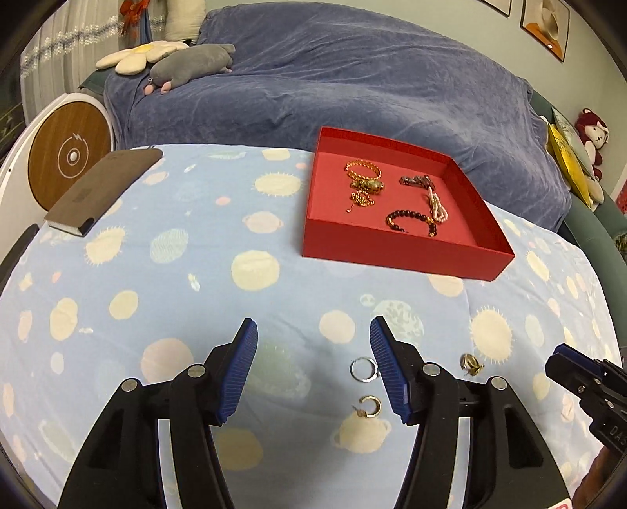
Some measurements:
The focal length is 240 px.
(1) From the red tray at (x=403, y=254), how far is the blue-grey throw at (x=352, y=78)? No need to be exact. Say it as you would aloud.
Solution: one hundred two centimetres
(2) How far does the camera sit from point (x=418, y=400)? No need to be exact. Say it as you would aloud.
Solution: seven centimetres
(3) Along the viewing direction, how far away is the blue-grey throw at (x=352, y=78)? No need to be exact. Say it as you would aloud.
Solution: eighty-four centimetres
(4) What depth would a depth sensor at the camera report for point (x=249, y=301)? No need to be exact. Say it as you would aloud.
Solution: twenty centimetres
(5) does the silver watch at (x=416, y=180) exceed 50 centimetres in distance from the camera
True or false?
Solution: false
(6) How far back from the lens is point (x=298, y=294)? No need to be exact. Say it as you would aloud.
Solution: twenty-one centimetres
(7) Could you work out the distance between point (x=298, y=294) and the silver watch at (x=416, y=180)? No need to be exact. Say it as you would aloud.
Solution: twenty-seven centimetres
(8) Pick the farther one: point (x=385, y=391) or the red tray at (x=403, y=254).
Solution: the red tray at (x=403, y=254)
